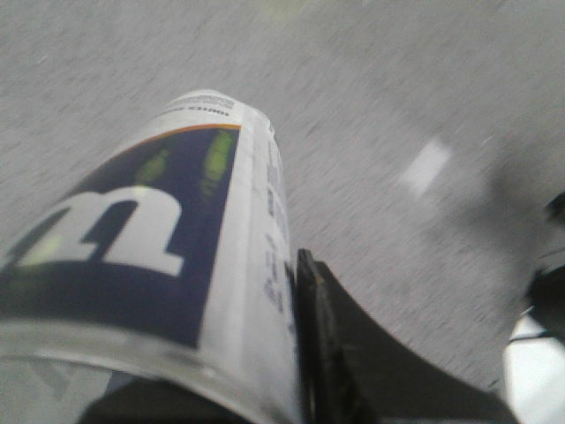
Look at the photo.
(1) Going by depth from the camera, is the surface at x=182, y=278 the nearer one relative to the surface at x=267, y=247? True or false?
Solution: True
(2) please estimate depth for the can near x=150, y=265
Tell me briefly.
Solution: The can near x=150, y=265 is at a depth of 3.2 in.
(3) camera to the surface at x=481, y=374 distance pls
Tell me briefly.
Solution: From the viewpoint of this photo, the surface at x=481, y=374 is 13.8 in away.
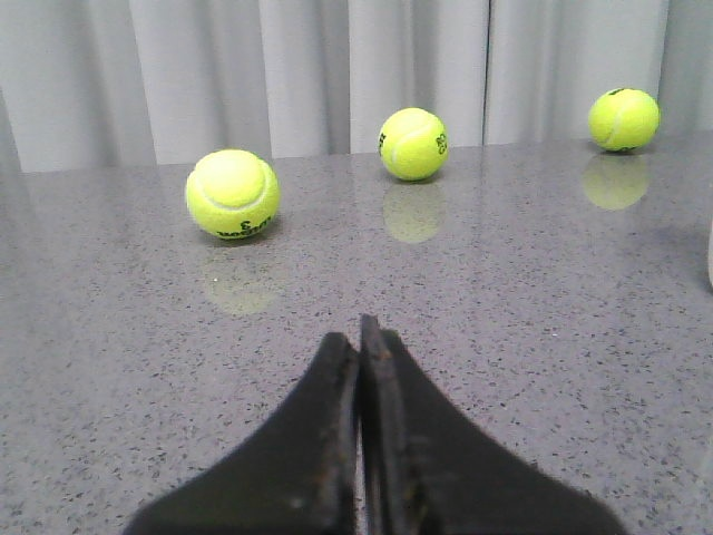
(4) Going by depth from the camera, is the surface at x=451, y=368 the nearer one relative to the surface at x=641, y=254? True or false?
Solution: True
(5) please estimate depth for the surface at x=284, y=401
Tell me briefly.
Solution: The surface at x=284, y=401 is at a depth of 3.4 in.
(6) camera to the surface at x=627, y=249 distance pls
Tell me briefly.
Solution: From the viewpoint of this photo, the surface at x=627, y=249 is 14.6 in away.
